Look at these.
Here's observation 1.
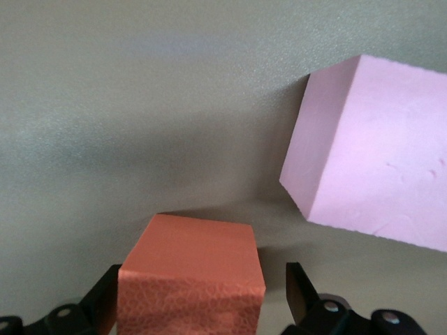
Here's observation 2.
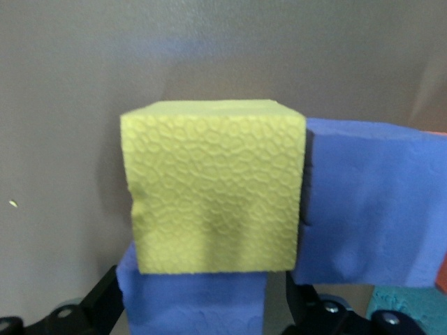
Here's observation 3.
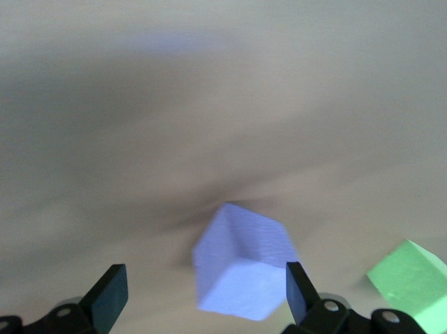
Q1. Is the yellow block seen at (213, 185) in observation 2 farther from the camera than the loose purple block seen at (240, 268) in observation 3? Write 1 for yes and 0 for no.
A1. 0

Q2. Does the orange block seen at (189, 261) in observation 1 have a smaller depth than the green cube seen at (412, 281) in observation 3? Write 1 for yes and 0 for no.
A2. 1

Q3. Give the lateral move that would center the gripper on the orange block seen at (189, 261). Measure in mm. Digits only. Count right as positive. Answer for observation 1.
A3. -5

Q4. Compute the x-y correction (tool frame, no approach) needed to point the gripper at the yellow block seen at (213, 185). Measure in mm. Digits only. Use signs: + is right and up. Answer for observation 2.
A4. 6, 63

